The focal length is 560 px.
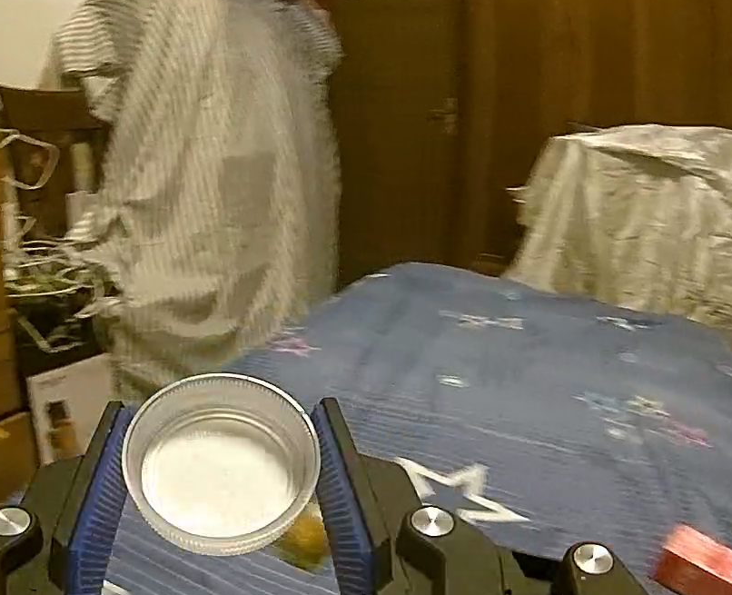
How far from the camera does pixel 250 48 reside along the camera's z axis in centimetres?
171.0

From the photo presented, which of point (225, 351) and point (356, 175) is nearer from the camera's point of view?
point (225, 351)

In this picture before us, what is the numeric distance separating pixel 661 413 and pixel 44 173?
53.62 inches

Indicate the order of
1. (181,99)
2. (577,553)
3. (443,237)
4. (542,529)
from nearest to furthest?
(577,553) < (542,529) < (181,99) < (443,237)

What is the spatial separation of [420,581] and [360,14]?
9.395ft

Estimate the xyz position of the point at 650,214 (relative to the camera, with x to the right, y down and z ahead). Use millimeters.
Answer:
(835, -219, 1447)

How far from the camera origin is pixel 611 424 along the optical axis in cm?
70.1

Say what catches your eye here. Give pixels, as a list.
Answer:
- clear plastic lid [222,463]

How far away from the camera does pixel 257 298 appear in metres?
1.628

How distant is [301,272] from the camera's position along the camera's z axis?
1.881m

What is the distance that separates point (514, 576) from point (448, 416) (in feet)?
2.003

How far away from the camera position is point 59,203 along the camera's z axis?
1.291 metres

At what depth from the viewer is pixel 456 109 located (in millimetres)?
2526

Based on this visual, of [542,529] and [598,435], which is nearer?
[542,529]

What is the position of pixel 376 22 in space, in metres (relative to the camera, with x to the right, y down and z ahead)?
(0.112, -1.341, 2.533)

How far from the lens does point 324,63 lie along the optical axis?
236.4cm

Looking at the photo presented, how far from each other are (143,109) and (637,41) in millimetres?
1755

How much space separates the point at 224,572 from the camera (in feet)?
1.229
